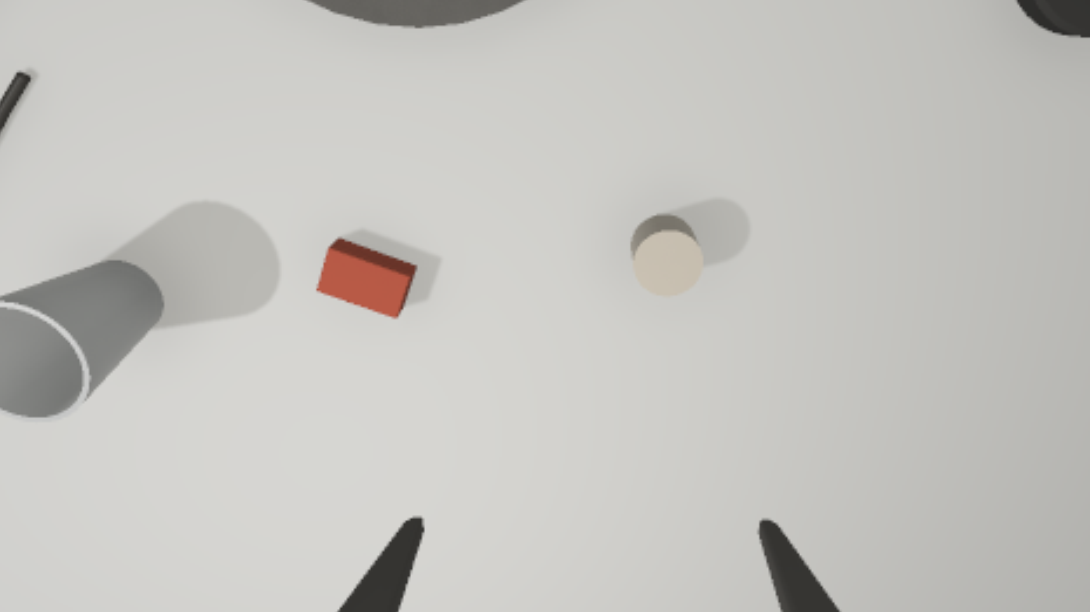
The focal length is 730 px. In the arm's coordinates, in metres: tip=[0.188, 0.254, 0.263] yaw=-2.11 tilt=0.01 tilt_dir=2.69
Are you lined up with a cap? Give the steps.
Cap: at (666, 256)
Where the gripper would land: (594, 177)
Gap right in the image ~ 0.040 m
Gap up in the image ~ -0.036 m
Image right, in the arm's axes = (cos(yaw), sin(yaw)) = (cos(-2.11), sin(-2.11)) = (-0.513, -0.858)
Image up, in the arm's axes = (-sin(yaw), cos(yaw)) = (0.858, -0.513)
Move = gap right * image right + gap up * image up = 0.040 * (-0.513, -0.858) + (-0.036) * (0.858, -0.513) = (-0.051, -0.016) m
Target = tip + move = (0.188, 0.254) + (-0.051, -0.016) = (0.137, 0.238) m
Length of the move = sqrt((-0.051)**2 + (-0.016)**2) = 0.053 m
Lined up (within 0.02 m)? 0.053 >= 0.02, so no
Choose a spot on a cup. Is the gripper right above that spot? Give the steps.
Cup: at (36, 357)
Where the gripper would land: (594, 177)
Gap right in the image ~ -0.304 m
Gap up in the image ~ -0.090 m
Image right, in the arm's axes = (cos(yaw), sin(yaw)) = (cos(-2.11), sin(-2.11)) = (-0.513, -0.858)
Image up, in the arm's axes = (-sin(yaw), cos(yaw)) = (0.858, -0.513)
Move = gap right * image right + gap up * image up = -0.304 * (-0.513, -0.858) + (-0.090) * (0.858, -0.513) = (0.079, 0.307) m
Target = tip + move = (0.188, 0.254) + (0.079, 0.307) = (0.267, 0.561) m
Length of the move = sqrt(0.079**2 + 0.307**2) = 0.317 m
Lined up (within 0.02 m)? 0.317 >= 0.02, so no
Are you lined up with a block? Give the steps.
Block: at (366, 277)
Where the gripper would land: (594, 177)
Gap right in the image ~ -0.129 m
Gap up in the image ~ -0.054 m
Image right, in the arm's axes = (cos(yaw), sin(yaw)) = (cos(-2.11), sin(-2.11)) = (-0.513, -0.858)
Image up, in the arm's axes = (-sin(yaw), cos(yaw)) = (0.858, -0.513)
Move = gap right * image right + gap up * image up = -0.129 * (-0.513, -0.858) + (-0.054) * (0.858, -0.513) = (0.020, 0.138) m
Target = tip + move = (0.188, 0.254) + (0.020, 0.138) = (0.208, 0.392) m
Length of the move = sqrt(0.020**2 + 0.138**2) = 0.139 m
Lined up (within 0.02 m)? 0.139 >= 0.02, so no
